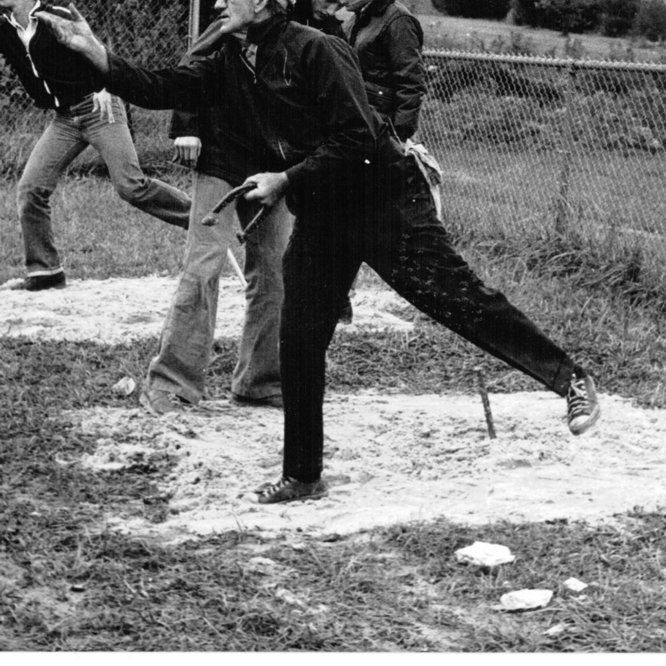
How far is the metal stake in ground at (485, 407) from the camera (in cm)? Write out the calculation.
Opposite edges: (478, 366), (492, 439)
Real size ≈ 29.4 cm
Apparent size = √((492 - 478)² + (439 - 366)²) = 74 px
Focal length ≈ 1470 px
Distance from the camera = focal length × real size / apparent size = 1470 × 29.4 / 74 = 584.0 cm
